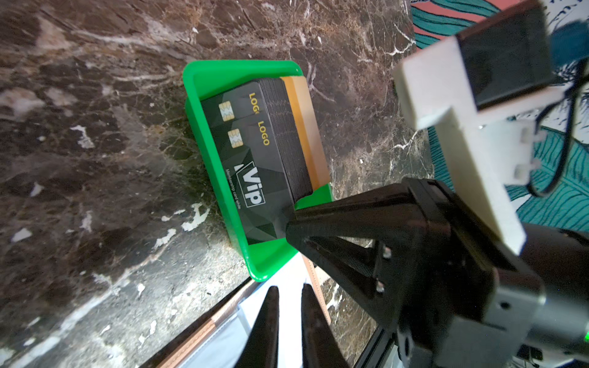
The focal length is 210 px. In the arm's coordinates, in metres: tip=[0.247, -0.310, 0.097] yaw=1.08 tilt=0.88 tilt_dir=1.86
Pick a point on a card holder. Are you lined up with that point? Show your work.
Card holder: at (204, 331)
Where the gripper would land if it went straight down: (214, 259)
Error right in the image ~ -0.007 m
Error up in the image ~ -0.044 m
Image right, in the arm's axes = (cos(yaw), sin(yaw)) = (cos(1.08), sin(1.08)) = (0.471, 0.882)
Image up, in the arm's axes = (-sin(yaw), cos(yaw)) = (-0.882, 0.471)
Move = error right * image right + error up * image up = -0.007 * (0.471, 0.882) + (-0.044) * (-0.882, 0.471) = (0.036, -0.027) m
New position = tip + move = (0.247, -0.310) + (0.036, -0.027) = (0.283, -0.337) m
Distance to move = sqrt(0.036**2 + (-0.027)**2) = 0.045 m
Lined up (within 0.02 m)? 0.045 >= 0.02, so no
